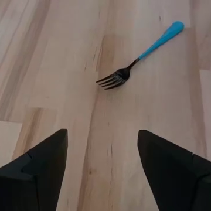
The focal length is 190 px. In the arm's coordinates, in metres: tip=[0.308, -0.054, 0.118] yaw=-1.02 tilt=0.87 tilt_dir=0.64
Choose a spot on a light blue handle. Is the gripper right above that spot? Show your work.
Light blue handle: pixel (140, 57)
Where the gripper would land: (109, 176)
Error right in the picture ≈ 0.054 m
Error up in the picture ≈ 0.161 m
Picture right, in the arm's axes = (cos(yaw), sin(yaw)) = (cos(-1.02), sin(-1.02)) = (0.523, -0.852)
Picture up, in the arm's axes = (-sin(yaw), cos(yaw)) = (0.852, 0.523)
Move = error right · picture right + error up · picture up = 0.054 · (0.523, -0.852) + 0.161 · (0.852, 0.523) = (0.165, 0.038) m
Goal = tip + move = (0.308, -0.054) + (0.165, 0.038) = (0.473, -0.016) m
Length of the move = √(0.165² + 0.038²) = 0.169 m
Lined up (within 0.02 m)? 0.169 ≥ 0.02, so no
